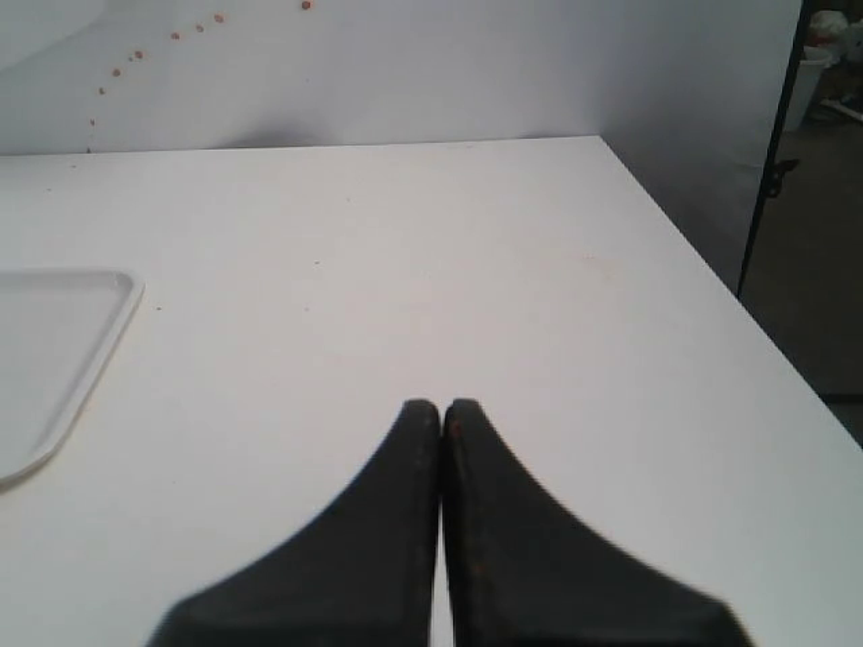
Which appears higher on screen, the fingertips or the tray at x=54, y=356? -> The tray at x=54, y=356.
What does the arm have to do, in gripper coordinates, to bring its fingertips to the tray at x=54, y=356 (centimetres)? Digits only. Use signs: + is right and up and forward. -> [-23.0, -10.4, 27.6]
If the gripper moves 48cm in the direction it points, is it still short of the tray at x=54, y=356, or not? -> No.
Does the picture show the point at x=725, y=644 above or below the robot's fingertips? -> Below.
